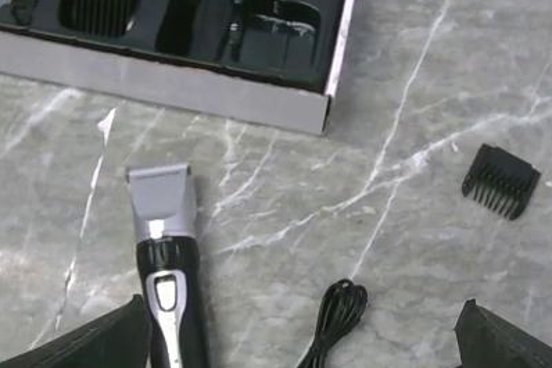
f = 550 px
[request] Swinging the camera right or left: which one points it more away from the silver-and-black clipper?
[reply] Right
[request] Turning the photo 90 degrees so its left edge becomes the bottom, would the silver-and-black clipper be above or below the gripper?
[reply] Below
